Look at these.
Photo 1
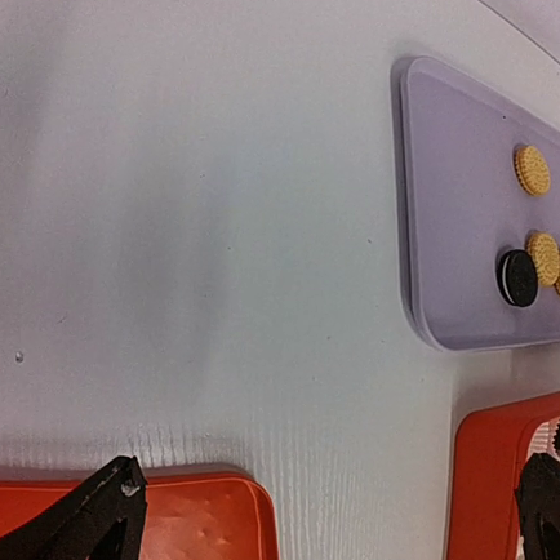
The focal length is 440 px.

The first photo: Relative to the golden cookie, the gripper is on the left.
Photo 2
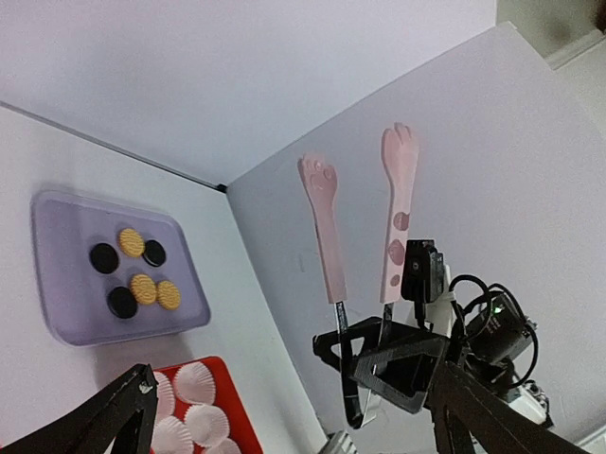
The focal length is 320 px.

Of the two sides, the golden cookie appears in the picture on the left.
